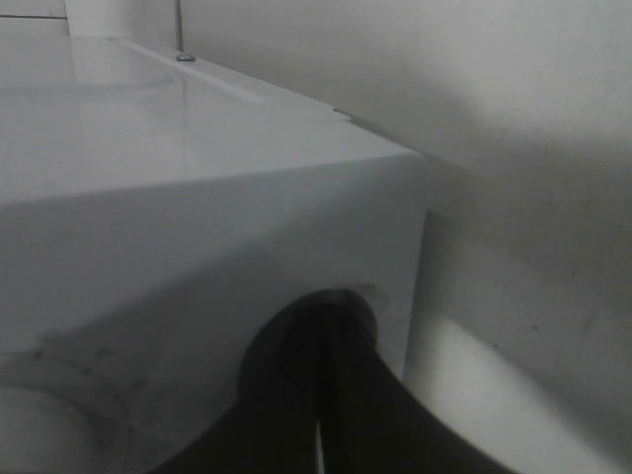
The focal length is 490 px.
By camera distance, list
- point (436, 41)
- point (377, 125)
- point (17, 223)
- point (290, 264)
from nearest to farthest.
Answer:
point (17, 223)
point (290, 264)
point (436, 41)
point (377, 125)

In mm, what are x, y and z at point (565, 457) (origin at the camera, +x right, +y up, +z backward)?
(54, -52, -108)

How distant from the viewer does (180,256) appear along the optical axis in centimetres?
8.2

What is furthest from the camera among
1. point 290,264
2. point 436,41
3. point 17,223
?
point 436,41

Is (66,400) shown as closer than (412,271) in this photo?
Yes

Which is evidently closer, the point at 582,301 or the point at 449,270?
the point at 582,301

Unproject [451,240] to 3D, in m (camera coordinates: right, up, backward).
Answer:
(0.035, -0.006, -0.128)

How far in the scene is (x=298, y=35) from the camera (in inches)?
7.22

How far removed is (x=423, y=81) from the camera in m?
0.129

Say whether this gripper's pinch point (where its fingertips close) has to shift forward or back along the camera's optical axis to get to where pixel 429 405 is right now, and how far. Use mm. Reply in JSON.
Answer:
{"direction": "forward", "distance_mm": 25}

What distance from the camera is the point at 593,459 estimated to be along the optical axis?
102 mm

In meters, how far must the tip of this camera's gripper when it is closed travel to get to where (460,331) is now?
0.039

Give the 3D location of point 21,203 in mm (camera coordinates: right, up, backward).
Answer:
(-41, 2, -69)

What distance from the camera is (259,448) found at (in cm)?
6.5

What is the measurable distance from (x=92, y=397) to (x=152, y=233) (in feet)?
0.096

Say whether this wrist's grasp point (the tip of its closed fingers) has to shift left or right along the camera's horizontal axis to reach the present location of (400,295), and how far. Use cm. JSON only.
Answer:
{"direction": "right", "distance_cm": 1.9}

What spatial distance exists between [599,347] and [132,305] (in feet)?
0.287

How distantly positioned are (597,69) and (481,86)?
27 millimetres

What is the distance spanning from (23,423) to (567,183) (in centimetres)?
10.4

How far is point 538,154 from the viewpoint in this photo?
4.04 inches

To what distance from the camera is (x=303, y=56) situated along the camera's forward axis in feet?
0.599

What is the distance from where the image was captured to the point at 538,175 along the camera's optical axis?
10.3 cm

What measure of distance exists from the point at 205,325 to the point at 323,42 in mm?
115

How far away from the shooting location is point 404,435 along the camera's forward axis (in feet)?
0.223

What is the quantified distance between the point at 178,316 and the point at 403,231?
49 millimetres

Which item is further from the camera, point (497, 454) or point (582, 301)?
point (497, 454)

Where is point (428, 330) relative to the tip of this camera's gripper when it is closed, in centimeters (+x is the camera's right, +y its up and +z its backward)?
(3.2, -0.1, -2.1)
